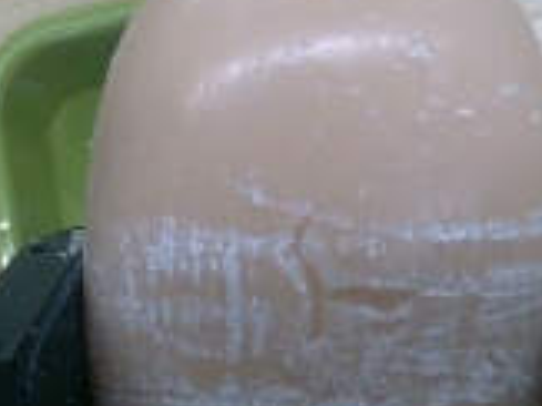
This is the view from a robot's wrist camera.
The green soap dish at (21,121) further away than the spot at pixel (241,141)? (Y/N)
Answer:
Y
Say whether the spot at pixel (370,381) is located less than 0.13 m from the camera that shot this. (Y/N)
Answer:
Y
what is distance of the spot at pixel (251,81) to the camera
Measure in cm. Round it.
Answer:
It's about 7 cm away.
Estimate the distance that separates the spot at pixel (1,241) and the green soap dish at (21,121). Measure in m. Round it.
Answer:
About 0.03 m, straight-line.
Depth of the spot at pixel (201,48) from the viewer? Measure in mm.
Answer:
It's roughly 72 mm from the lens.
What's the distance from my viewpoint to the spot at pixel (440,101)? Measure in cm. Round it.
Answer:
It's about 7 cm away.
